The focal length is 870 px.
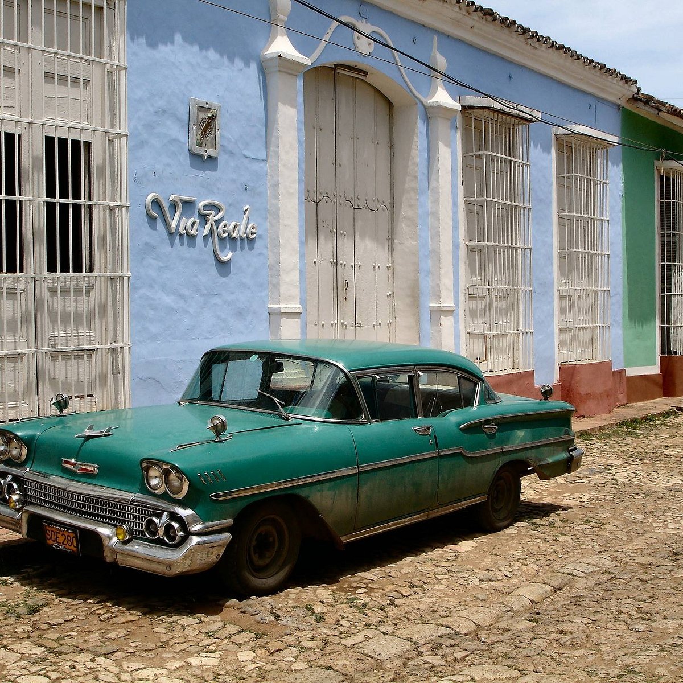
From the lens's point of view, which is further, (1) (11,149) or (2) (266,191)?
(2) (266,191)

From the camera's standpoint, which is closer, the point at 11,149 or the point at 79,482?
the point at 79,482

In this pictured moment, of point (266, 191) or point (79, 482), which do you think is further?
point (266, 191)

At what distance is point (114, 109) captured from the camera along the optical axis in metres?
7.09

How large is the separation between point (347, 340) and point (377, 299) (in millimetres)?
4240

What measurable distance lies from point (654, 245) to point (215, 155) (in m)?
9.36

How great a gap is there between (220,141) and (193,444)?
4263mm

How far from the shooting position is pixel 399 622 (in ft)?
14.2

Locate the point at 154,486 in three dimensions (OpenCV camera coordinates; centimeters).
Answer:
(-88, 68, 412)

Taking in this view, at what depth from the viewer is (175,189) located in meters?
7.51

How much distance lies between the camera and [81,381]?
6.88m

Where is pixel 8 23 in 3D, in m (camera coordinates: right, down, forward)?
(-2.50, -2.39, 6.56)

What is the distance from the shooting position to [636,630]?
13.9 feet

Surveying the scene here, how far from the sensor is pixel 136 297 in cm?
724

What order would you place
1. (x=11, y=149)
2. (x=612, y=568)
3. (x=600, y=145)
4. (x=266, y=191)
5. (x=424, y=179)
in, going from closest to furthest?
(x=612, y=568)
(x=11, y=149)
(x=266, y=191)
(x=424, y=179)
(x=600, y=145)

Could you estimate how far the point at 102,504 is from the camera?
13.9ft

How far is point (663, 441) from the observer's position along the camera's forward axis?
415 inches

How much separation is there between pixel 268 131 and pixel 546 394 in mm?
3754

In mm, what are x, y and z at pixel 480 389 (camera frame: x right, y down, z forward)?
(967, 334, 6082)

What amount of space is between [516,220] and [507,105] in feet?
4.91

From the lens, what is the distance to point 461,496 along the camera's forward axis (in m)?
5.62

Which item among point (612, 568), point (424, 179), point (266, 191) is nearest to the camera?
point (612, 568)

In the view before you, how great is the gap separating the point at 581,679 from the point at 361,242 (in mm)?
6837
